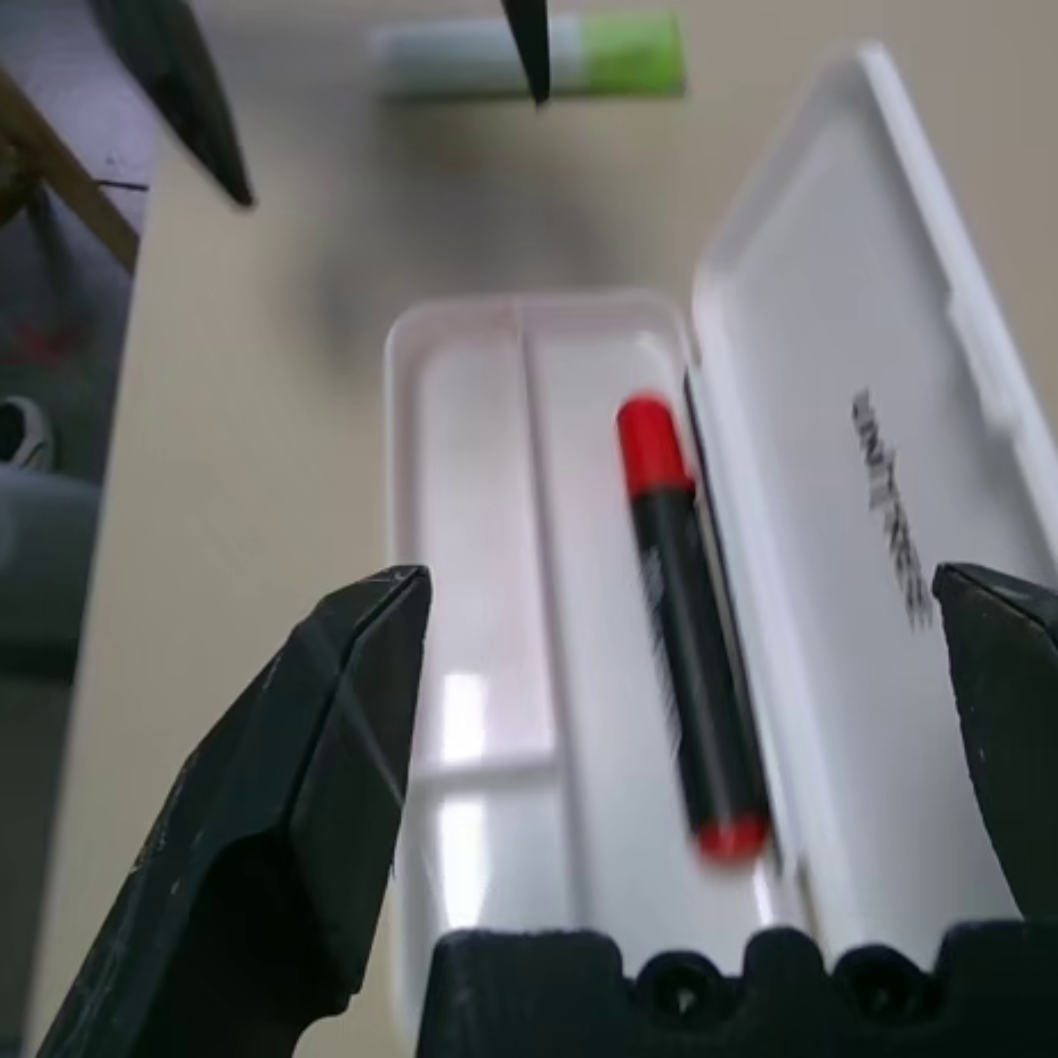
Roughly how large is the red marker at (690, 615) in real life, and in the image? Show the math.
True size: about 12.1 cm
Opposite edges: (650, 397), (737, 863)
Size in pixels = sqrt((737 - 650)^2 + (863 - 397)^2) = 474 px
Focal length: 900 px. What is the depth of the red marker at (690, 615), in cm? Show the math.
Distance from the camera = focal length * true size / size in pixels = 900 * 12.1 / 474 = 23.0 cm
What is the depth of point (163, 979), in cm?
6.5
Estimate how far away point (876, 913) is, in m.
0.172
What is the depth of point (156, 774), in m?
0.203
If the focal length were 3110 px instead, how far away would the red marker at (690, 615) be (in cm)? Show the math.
Distance from the camera = focal length * true size / size in pixels = 3110 * 12.1 / 474 = 79.4 cm
